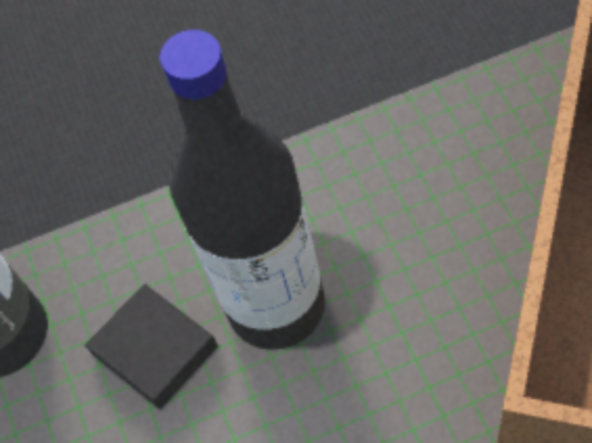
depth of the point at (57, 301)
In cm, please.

I'd say 79.5 centimetres.

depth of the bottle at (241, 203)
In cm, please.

I'd say 58.0 centimetres.

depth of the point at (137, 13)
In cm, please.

I'd say 195.4 centimetres.

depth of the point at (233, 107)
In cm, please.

I'd say 54.2 centimetres.

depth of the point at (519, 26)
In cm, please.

I'd say 183.7 centimetres.

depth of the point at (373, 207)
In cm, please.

I'd say 80.2 centimetres.

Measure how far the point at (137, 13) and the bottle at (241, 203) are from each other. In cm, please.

Somewhere around 145.0 centimetres.

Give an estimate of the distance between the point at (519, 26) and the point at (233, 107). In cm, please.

About 140.2 centimetres, straight-line.

